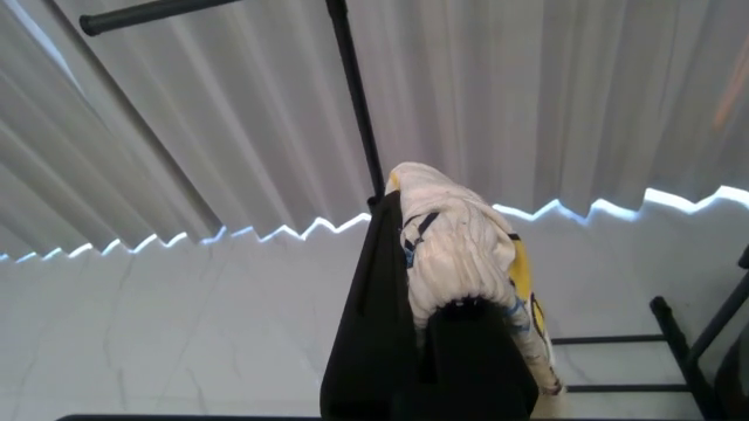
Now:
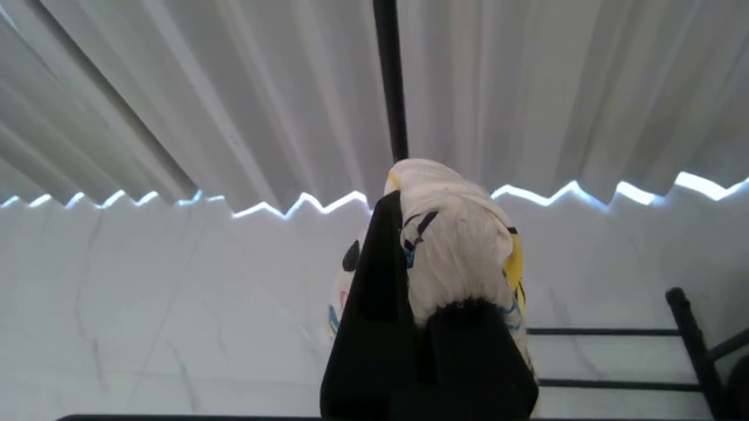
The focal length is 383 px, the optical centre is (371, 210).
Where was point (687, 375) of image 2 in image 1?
[675, 377]
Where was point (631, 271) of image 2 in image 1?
[615, 285]
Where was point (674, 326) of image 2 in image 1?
[659, 332]
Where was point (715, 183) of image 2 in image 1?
[683, 198]
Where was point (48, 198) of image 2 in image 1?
[88, 246]
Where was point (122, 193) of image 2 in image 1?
[154, 237]
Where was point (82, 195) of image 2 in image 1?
[118, 242]
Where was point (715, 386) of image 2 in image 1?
[701, 385]
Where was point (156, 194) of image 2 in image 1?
[184, 235]
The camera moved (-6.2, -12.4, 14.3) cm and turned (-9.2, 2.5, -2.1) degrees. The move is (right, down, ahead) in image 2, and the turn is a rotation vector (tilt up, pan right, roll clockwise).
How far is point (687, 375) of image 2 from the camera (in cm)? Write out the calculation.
Match in image 1: (675, 377)
Lens distortion: small
Corrected for the turn = (675, 377) rotated by (9.2, -2.5, 2.1) degrees = (629, 314)
Parallax in y = 314 - 375 = -61 px
Pixels from centre = 314 - 210 = 104 px
Depth = (focal length * move down - pixels from centre * move ahead) / parallax = (383 * (-12.4) - 104 * 14.3) / (-61) = (-4749.2 - 1487.2) / (-61) = -6236.4 / (-61) = 102.2 cm
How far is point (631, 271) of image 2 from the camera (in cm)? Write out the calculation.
Match in image 1: (615, 285)
Lens distortion: small
Corrected for the turn = (615, 285) rotated by (9.2, -2.5, 2.1) degrees = (586, 230)
Parallax in x = 586 - 631 = -45 px
Pixels from centre = 586 - 371 = 215 px
Depth = (focal length * move right - pixels from centre * move ahead) / parallax = (383 * (-6.2) - 215 * 14.3) / (-45) = (-2374.6 - 3074.5) / (-45) = -5449.1 / (-45) = 121.1 cm
